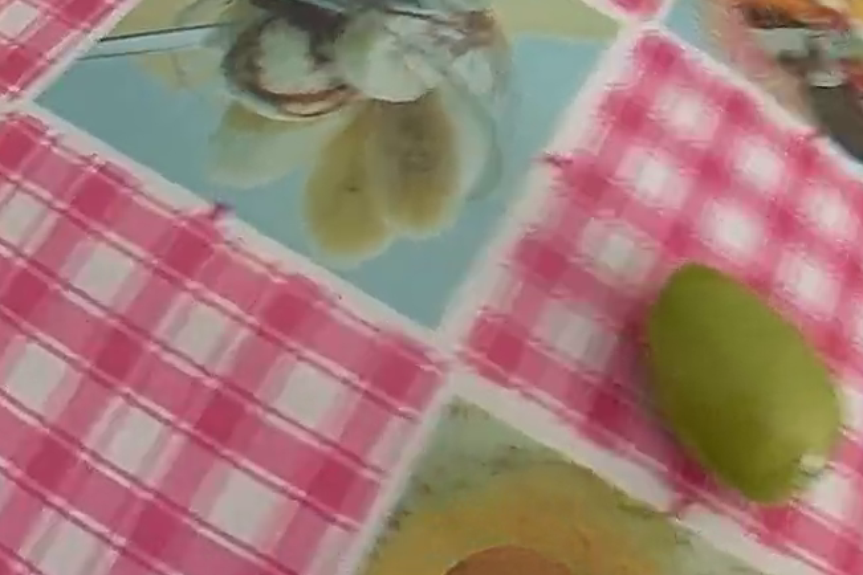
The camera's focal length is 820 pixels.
Q1. If this photo were flipped horizontally, which side would the green fruit at [748, 396] be on, left or right?
Options: right | left
A1. left

Q2. Does the green fruit at [748, 396] come before or after the image centre in a right-to-left scan?
Options: after | before
A2. before

